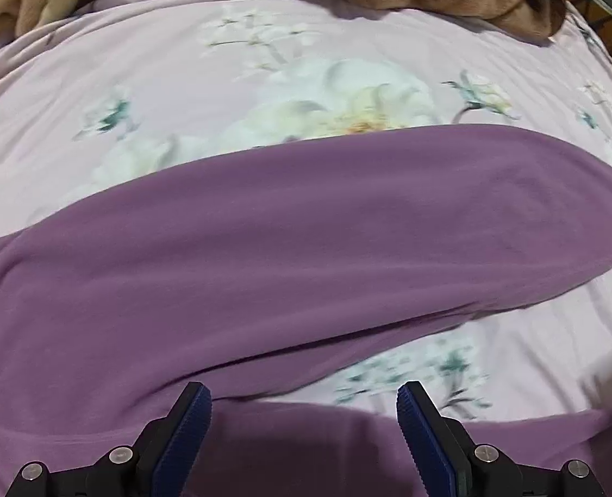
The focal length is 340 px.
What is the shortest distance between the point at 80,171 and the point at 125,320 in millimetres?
144

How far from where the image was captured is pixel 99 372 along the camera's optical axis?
0.555 feet

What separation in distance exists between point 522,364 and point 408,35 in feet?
1.220

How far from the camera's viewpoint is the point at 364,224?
8.98 inches

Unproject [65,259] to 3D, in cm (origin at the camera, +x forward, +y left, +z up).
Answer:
(19.8, 17.3, -0.1)

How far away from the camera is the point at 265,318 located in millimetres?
191

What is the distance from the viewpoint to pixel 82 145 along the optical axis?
0.245 metres

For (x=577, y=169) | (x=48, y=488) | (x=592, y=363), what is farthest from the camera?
(x=577, y=169)

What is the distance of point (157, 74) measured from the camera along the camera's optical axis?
275mm

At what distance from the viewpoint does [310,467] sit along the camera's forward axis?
156mm

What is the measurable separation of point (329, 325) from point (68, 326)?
17.3 cm

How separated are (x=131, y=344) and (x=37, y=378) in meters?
0.081

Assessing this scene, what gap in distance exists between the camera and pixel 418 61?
0.315 metres

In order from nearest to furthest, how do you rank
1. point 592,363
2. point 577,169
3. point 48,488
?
point 48,488, point 592,363, point 577,169

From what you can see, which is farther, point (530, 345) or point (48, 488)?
point (530, 345)

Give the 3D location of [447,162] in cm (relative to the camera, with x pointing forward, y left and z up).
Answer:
(25.5, -11.5, 7.4)

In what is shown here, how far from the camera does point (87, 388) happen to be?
6.42 inches

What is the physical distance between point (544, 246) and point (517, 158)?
8.8cm

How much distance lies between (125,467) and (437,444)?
80mm

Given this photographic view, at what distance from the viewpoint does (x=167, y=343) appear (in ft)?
0.595

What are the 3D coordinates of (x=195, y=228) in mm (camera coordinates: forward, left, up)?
(214, 72, 15)

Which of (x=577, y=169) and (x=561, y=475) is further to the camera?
(x=577, y=169)

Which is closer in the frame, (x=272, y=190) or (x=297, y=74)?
(x=272, y=190)
